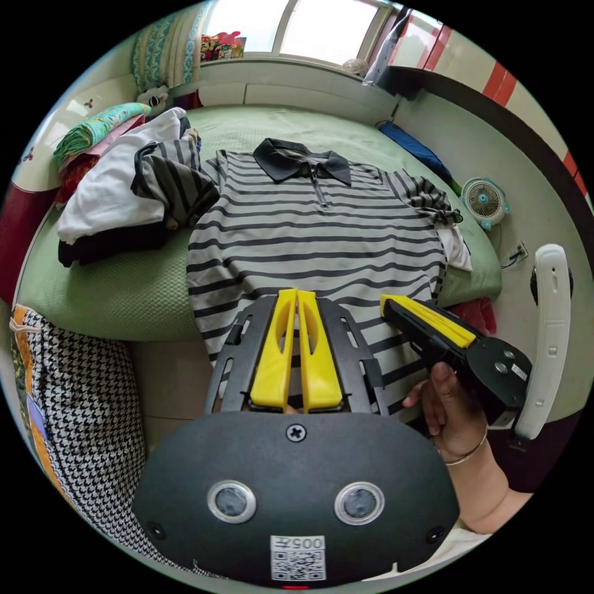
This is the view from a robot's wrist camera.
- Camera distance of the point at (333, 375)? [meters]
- 0.072 m.
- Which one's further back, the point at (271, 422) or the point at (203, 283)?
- The point at (203, 283).
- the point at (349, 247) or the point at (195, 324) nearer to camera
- The point at (195, 324).
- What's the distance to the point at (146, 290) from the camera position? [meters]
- 0.213 m.
